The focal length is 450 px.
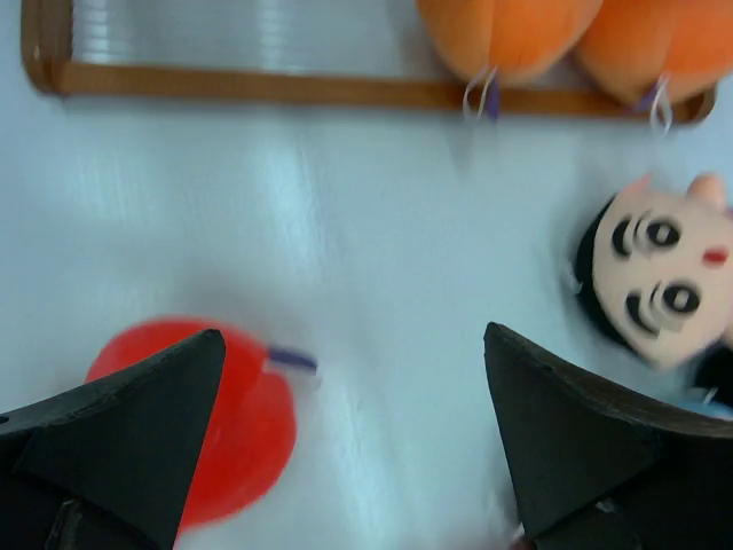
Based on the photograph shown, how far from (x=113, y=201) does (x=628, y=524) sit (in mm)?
332

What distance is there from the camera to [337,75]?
1.077 feet

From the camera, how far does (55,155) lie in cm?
30.2

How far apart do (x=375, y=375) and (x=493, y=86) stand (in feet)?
0.685

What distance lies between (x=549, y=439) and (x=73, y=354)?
1.007 feet

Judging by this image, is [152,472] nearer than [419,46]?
Yes

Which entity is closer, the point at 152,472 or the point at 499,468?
the point at 152,472

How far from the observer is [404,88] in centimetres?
32.9

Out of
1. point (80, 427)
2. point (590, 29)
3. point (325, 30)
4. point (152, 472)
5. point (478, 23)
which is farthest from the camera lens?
point (325, 30)

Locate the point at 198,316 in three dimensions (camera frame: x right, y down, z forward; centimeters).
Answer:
(-11.7, 2.6, 31.0)

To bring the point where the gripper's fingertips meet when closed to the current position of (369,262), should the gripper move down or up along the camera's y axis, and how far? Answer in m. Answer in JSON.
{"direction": "up", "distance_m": 0.030}

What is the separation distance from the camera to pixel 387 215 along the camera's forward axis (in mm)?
337

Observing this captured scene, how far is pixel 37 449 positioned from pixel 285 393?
0.191 meters

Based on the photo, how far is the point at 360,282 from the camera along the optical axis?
0.330 m

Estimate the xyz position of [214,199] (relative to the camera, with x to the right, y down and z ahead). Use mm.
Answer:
(-108, -55, 317)

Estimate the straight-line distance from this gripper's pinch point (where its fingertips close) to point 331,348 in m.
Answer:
0.179

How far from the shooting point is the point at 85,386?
9.4 centimetres

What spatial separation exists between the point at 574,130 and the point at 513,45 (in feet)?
0.455

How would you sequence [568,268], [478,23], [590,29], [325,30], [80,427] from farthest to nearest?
[568,268] > [325,30] > [590,29] > [478,23] > [80,427]

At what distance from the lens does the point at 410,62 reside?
33.9 centimetres

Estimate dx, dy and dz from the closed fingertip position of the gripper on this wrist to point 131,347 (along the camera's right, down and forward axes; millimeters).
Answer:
(-120, 17, 88)

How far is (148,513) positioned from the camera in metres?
0.097

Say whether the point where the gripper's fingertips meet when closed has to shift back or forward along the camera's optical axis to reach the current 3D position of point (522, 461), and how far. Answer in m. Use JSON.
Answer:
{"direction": "back", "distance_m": 0.036}

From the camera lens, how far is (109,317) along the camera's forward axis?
30.0 centimetres

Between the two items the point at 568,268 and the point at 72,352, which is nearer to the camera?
the point at 72,352

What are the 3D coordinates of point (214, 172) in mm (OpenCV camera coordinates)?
(-109, -75, 319)

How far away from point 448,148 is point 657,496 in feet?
1.040
